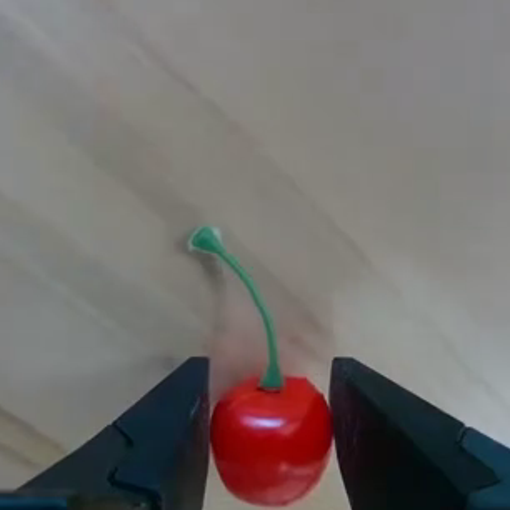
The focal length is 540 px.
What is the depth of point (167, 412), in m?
0.08
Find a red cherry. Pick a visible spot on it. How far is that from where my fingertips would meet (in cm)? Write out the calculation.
Where the fingertips would meet: at (281, 386), depth ≈ 11.0 cm
Red cherry: at (272, 427), depth ≈ 9.8 cm
Ahead = object depth - fingertip depth = 9.8 - 11.0 = -1.2 cm
Right of the fingertips ≈ -0.3 cm
Down from the fingertips ≈ 0.5 cm
Straight-line distance = √(ahead² + right² + down²) = √((-1.2)² + (-0.3)² + 0.5²) = 1.3 cm
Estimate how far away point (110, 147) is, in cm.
9.2
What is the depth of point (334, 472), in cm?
13.0
